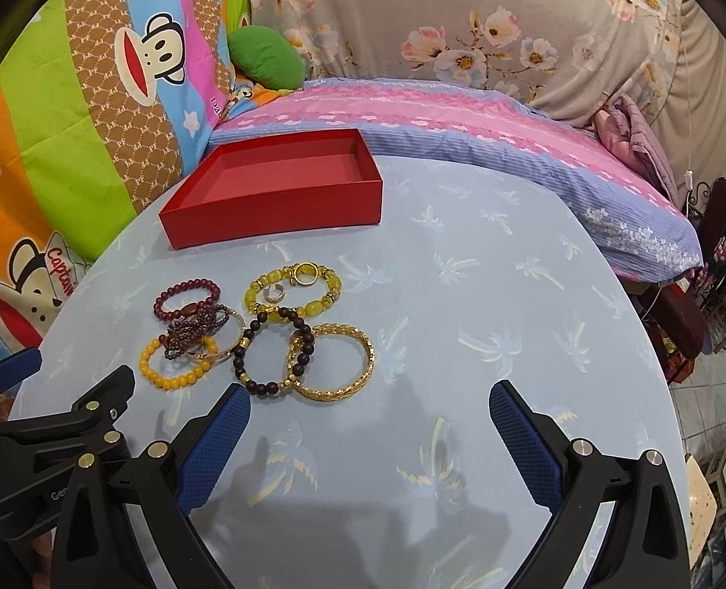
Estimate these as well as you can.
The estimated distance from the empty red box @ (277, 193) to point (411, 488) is 26.5 cm.
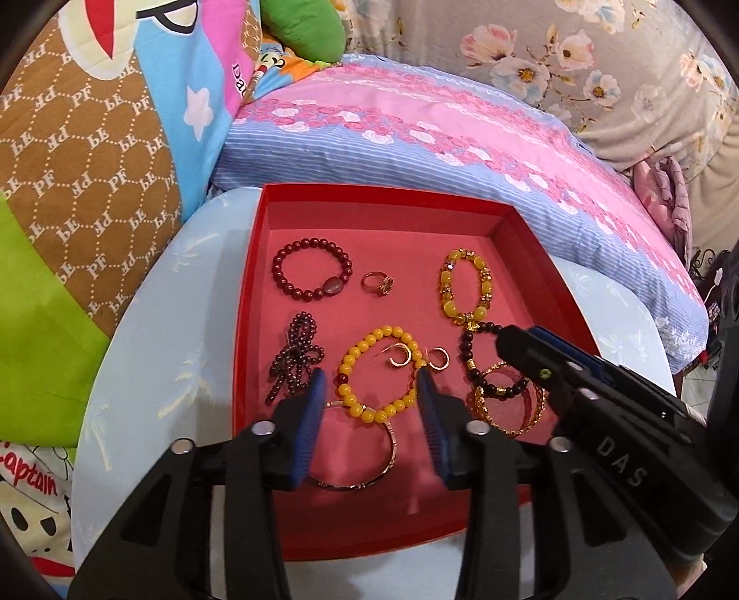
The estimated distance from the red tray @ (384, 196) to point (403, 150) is 11.6 cm.
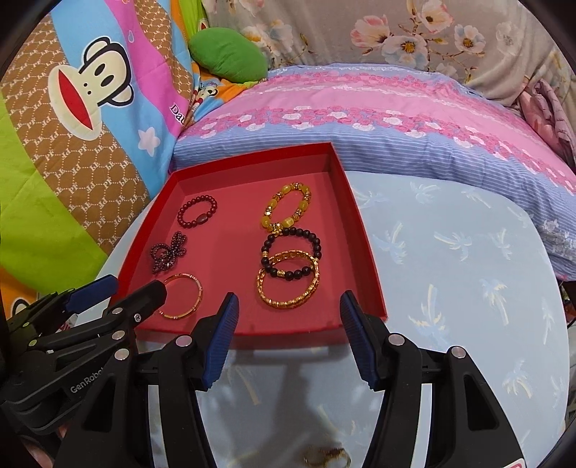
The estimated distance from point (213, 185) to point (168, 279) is 16.2 cm.
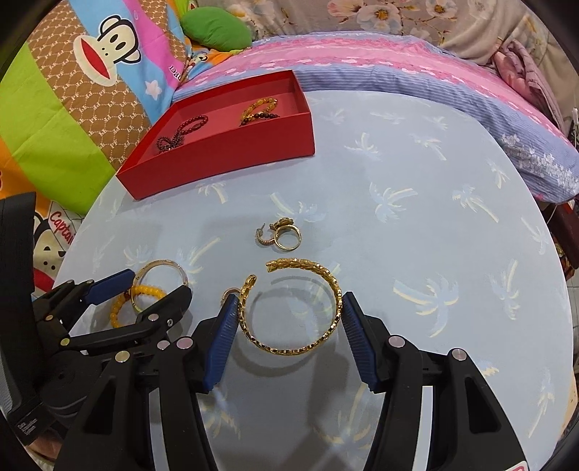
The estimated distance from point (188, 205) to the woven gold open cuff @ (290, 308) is 15.3 cm.
